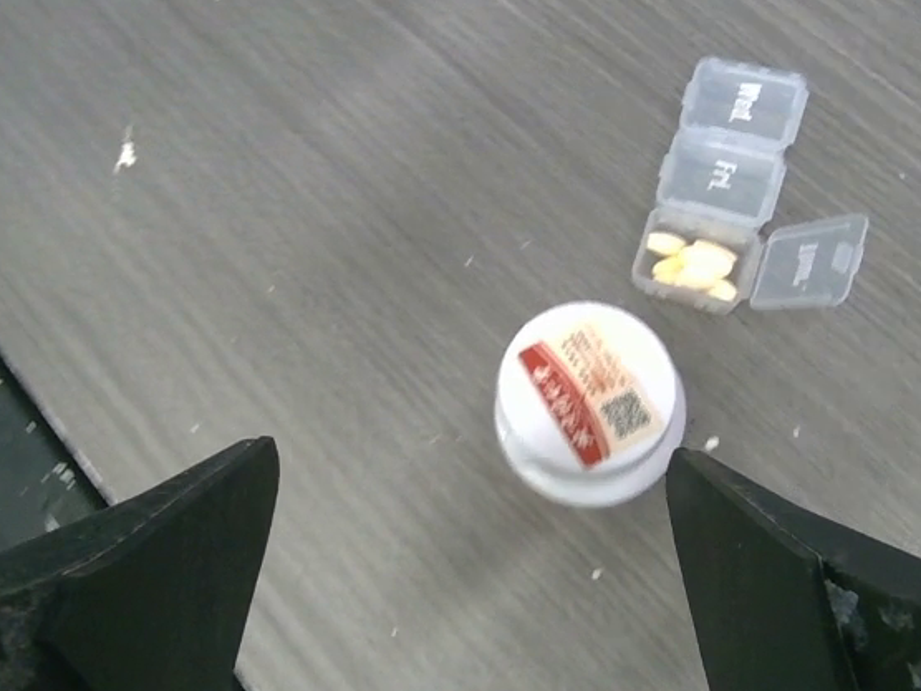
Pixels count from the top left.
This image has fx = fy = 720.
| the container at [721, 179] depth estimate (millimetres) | 248 |
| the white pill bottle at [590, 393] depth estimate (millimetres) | 158 |
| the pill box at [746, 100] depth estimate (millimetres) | 250 |
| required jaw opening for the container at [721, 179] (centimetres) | 3 |
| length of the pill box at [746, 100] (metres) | 0.04 |
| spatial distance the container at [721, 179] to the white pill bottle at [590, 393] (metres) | 0.13 |
